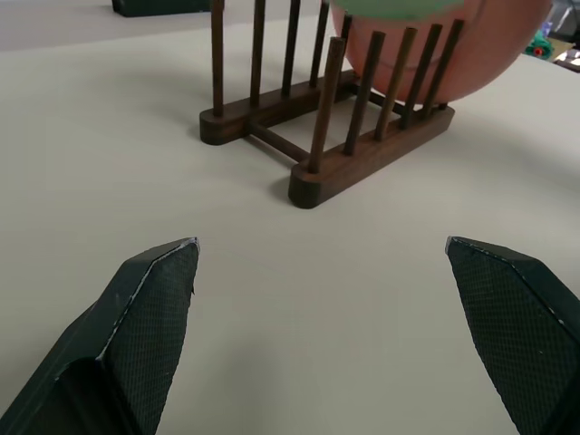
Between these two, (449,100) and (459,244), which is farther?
(449,100)

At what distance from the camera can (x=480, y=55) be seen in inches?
10.94

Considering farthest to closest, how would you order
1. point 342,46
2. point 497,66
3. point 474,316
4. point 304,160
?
point 497,66 > point 304,160 > point 342,46 > point 474,316

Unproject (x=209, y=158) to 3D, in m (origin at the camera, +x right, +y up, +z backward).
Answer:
(-0.057, 0.043, -0.256)

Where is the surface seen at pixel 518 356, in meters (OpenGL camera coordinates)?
(0.046, -0.028, -0.071)

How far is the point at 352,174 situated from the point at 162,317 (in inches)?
7.52

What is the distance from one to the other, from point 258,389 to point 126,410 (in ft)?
0.231

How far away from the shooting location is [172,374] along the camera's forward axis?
0.268ft

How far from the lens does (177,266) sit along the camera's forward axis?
0.086 m

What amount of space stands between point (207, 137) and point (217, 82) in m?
0.040

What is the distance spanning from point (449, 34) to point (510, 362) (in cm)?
27.6

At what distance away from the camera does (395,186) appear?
262mm

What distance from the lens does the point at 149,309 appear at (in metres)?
0.070

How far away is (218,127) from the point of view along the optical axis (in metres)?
0.264

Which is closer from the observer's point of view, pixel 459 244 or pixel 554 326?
pixel 554 326

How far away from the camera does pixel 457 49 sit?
27.9 centimetres

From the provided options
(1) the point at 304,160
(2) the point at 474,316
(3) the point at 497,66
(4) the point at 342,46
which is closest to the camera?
(2) the point at 474,316

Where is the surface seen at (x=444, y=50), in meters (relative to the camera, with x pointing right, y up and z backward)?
(0.122, 0.133, -0.280)

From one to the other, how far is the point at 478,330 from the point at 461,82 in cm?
27.4

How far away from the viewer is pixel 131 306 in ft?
0.209

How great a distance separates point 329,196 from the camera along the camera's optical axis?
237 millimetres

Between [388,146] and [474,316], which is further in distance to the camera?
[388,146]

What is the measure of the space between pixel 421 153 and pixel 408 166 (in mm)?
29
